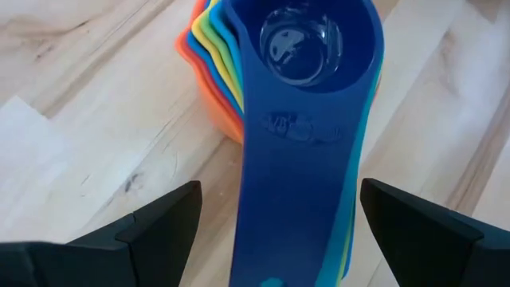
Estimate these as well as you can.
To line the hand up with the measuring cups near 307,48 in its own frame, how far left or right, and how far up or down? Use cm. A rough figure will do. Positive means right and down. 1, -6
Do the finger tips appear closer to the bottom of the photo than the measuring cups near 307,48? yes
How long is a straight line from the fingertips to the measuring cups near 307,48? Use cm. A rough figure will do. 6
